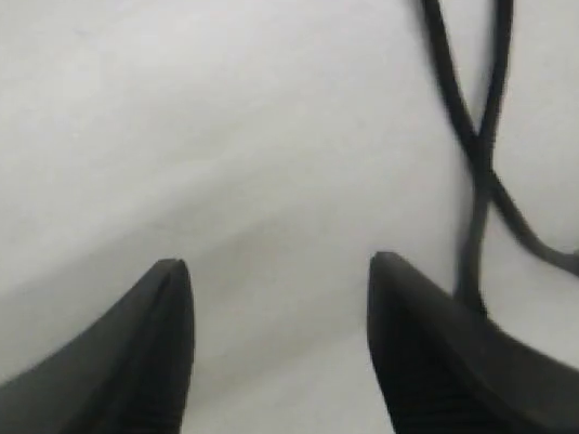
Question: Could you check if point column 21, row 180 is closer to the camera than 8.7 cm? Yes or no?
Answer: No

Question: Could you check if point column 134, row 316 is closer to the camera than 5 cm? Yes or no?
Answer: No

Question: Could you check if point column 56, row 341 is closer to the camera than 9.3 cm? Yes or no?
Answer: No

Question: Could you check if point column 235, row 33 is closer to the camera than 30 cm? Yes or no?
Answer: Yes

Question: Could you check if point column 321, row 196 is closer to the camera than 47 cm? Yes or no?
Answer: Yes

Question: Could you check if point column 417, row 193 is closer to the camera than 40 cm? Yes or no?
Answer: Yes

